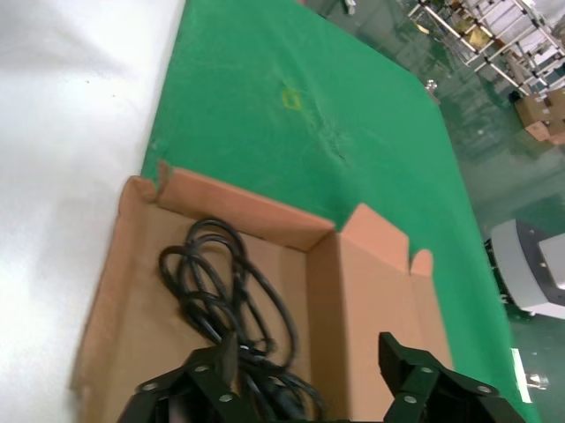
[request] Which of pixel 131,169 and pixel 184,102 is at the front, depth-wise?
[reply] Pixel 131,169
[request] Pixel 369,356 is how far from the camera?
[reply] 32.9 centimeters
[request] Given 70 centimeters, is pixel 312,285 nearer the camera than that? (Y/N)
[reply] Y
